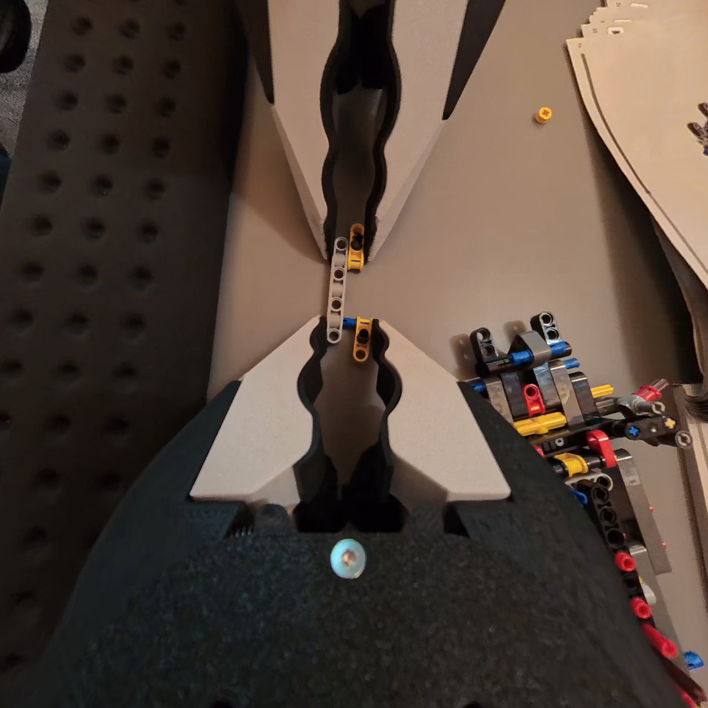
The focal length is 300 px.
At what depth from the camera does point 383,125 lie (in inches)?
4.96

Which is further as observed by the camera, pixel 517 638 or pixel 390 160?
pixel 390 160

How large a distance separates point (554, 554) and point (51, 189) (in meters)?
0.224

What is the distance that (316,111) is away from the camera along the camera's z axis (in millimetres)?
115

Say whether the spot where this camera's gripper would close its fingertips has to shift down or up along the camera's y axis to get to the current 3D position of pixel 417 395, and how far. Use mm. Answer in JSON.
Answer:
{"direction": "down", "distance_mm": 28}

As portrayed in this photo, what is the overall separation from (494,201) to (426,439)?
6.10 inches

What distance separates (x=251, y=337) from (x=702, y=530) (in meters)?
0.241

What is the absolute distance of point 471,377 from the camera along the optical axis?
15.4 centimetres

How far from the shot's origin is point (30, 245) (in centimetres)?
13.2

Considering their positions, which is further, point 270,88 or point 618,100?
point 618,100

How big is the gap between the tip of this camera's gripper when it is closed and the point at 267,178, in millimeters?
95

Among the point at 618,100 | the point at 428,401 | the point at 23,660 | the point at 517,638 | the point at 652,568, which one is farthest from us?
the point at 618,100

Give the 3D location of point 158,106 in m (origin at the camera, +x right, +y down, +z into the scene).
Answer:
(-0.095, -0.120, 0.144)

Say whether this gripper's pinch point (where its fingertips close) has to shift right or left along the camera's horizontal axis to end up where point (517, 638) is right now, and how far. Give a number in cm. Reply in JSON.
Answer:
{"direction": "right", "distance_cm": 2.4}

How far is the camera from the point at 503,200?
0.168 metres

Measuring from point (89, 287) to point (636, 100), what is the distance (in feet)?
1.032

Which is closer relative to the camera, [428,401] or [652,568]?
[428,401]

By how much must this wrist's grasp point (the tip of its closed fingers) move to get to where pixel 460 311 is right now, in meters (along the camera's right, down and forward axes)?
(0.058, -0.007, 0.006)

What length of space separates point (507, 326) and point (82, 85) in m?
0.243

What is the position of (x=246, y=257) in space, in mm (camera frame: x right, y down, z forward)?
(-57, -51, 157)

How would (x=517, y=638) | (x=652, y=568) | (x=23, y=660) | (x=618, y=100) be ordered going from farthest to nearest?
(x=618, y=100)
(x=652, y=568)
(x=23, y=660)
(x=517, y=638)

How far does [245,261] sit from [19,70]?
1.485 metres

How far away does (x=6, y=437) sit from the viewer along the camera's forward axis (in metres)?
0.120

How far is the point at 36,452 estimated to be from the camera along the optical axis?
120 millimetres

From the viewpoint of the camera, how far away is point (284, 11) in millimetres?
100

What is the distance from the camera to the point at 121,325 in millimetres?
129

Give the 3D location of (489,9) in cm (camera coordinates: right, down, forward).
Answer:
(4.5, -11.5, 9.9)
